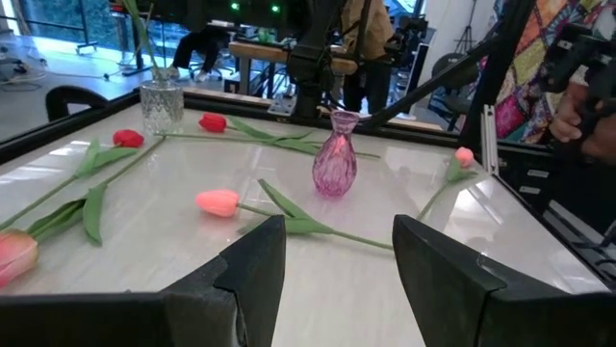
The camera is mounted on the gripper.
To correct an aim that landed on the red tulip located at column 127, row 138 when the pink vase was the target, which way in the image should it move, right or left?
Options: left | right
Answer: right
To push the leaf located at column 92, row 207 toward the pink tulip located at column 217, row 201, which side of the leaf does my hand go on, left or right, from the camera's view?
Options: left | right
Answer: left
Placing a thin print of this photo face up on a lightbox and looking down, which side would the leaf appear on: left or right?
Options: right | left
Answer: left
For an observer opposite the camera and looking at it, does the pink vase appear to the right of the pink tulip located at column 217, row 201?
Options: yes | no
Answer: no
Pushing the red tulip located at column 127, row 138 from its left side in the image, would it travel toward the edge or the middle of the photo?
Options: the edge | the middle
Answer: the middle
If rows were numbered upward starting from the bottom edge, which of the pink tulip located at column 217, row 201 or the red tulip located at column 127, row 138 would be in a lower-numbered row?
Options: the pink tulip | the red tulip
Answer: the pink tulip
